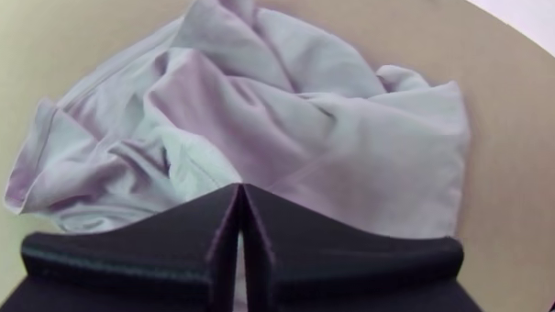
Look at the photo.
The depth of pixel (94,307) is 3.5cm.
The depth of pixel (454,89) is 23.6cm.
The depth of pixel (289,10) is 30.1cm.
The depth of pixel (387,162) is 22.2cm.
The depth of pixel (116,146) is 21.8cm.
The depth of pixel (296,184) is 21.0cm.
